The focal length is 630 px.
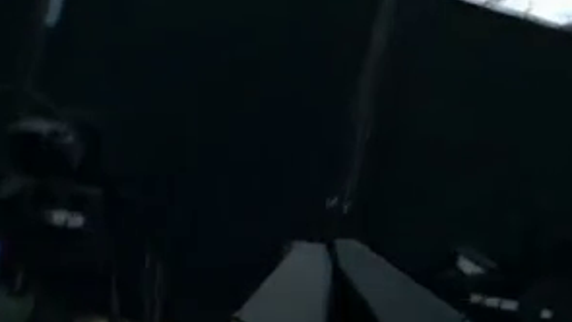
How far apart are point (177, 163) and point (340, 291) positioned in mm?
1237

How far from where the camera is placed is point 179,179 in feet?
4.280

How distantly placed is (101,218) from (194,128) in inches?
28.77

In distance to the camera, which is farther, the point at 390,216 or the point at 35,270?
the point at 390,216

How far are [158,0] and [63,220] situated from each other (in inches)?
32.75

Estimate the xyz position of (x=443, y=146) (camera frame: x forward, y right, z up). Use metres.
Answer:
(1.224, 0.302, 0.028)

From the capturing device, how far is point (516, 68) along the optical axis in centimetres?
130.5

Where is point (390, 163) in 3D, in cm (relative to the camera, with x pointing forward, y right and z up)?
(116.8, 19.2, -0.5)

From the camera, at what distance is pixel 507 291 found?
0.807 metres

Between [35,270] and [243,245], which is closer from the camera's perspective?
[35,270]

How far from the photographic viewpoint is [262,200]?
1351mm

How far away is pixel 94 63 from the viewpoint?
4.180 ft

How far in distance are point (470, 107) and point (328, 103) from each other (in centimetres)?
31.9

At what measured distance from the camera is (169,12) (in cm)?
132.8

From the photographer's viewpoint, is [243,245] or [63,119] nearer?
[63,119]

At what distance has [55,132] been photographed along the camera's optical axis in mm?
609

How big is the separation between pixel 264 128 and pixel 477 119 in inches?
17.45

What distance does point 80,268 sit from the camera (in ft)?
1.901

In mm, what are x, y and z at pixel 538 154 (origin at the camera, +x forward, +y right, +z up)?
(1295, 512, 14)

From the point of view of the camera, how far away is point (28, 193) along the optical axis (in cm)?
59.9

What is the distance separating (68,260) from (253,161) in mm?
797
